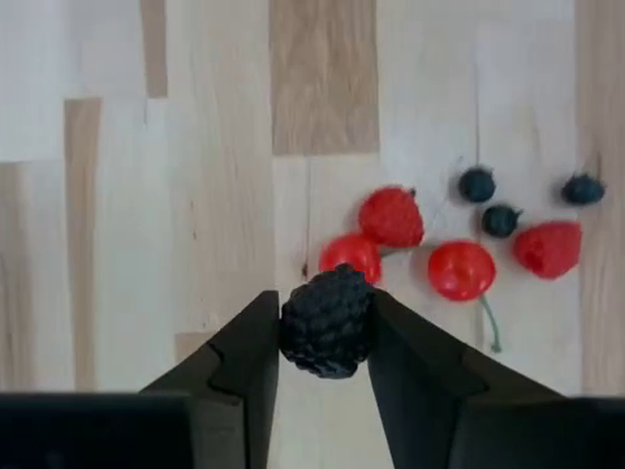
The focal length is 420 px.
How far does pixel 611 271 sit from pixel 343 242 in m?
0.123

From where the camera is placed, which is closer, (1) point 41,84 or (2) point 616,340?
(1) point 41,84

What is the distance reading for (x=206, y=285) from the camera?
17.6 cm

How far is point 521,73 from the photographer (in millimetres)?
188

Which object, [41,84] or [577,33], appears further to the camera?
[577,33]

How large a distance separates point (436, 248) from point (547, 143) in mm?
67

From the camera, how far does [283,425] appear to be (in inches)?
7.04

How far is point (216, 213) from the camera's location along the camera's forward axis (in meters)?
0.176

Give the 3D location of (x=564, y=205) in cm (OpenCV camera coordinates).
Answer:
(10.9, -1.3, 19.0)

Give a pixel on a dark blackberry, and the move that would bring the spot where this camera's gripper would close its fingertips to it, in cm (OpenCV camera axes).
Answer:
[327, 321], offset (0.0, 0.0, -1.8)

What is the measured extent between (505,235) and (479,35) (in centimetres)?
8.7

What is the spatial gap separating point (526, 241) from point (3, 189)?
217 mm

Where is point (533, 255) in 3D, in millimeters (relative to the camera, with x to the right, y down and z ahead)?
(88, 9, 173)

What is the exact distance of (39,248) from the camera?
169 mm

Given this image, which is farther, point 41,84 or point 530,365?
point 530,365

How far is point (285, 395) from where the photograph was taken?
17.9 cm

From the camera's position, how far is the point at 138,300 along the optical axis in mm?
173

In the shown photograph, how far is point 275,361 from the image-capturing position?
0.086m

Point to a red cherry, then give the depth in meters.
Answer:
(461, 271), 0.166 meters
